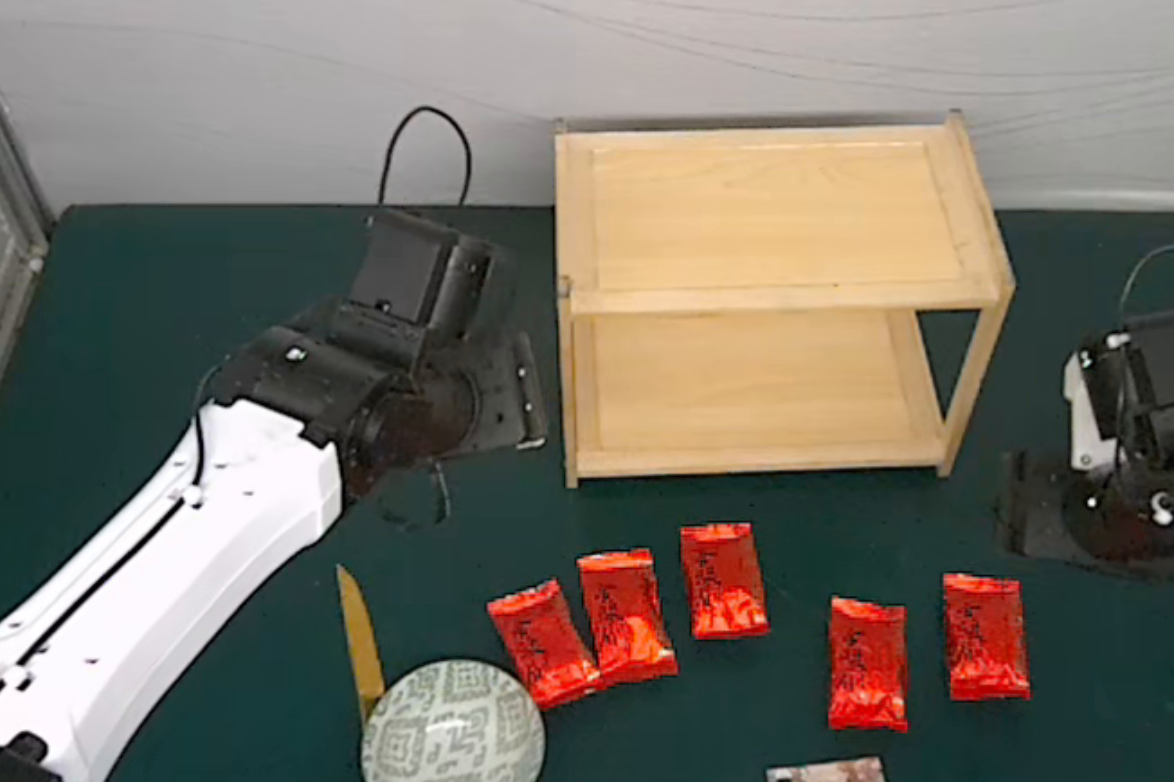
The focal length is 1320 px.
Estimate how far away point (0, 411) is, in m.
1.111
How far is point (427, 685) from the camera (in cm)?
89.2
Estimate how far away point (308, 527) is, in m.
0.571
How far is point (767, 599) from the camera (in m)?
0.968
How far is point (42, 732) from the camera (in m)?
0.446
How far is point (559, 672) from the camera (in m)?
0.919
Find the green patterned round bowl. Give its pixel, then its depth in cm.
(454, 746), 90.2 cm
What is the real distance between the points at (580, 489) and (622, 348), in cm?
13.1
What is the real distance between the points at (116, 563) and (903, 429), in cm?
70.7
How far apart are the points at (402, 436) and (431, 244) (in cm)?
10.3
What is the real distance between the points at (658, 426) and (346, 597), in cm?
27.8
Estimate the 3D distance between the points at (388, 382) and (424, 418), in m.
0.037
